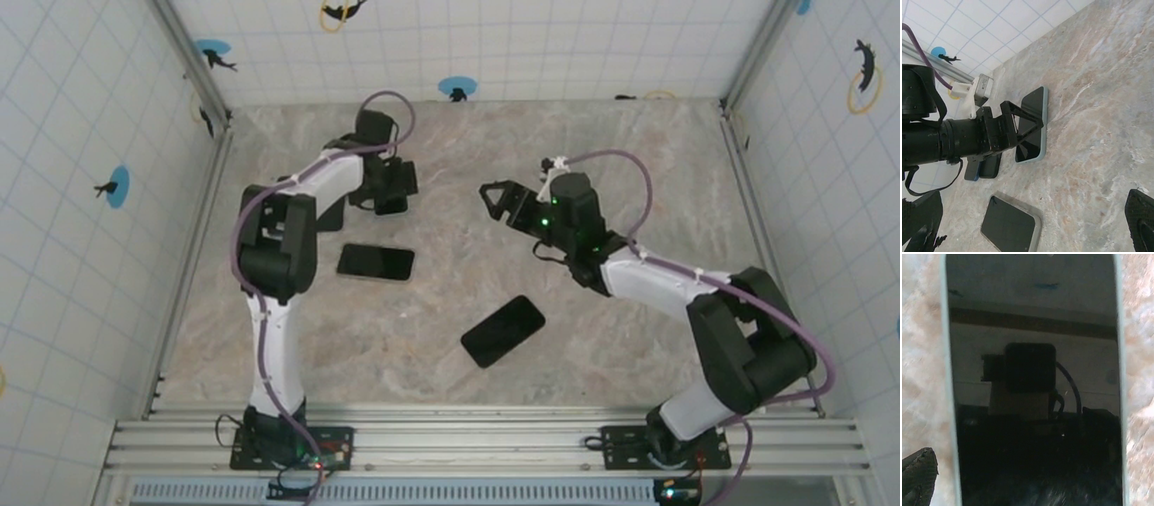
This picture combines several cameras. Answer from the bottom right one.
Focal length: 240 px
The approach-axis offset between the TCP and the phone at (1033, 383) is 0.017m.
